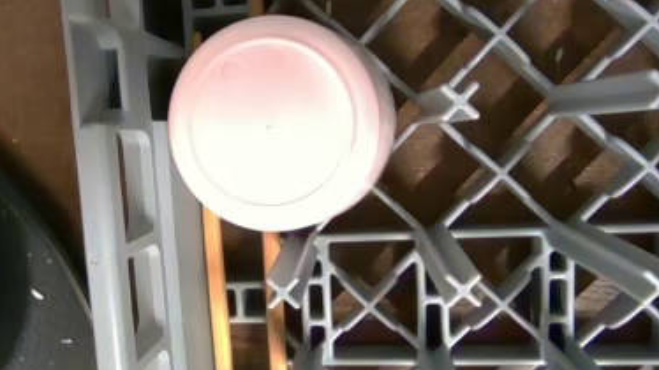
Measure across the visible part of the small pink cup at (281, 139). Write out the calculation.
Actual size ≈ 5.7 cm
Opposite edges: (281, 16), (281, 229)
Size in pixels = 229 − 16 = 213 px
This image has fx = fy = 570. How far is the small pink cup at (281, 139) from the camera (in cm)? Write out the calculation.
Depth = focal length × actual size / size in pixels = 570 × 5.7 / 213 = 15.3 cm
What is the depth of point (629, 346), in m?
0.24
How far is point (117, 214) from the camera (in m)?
0.17
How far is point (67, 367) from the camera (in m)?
0.29
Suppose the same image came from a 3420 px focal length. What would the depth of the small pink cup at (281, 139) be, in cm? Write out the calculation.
Depth = focal length × actual size / size in pixels = 3420 × 5.7 / 213 = 91.5 cm
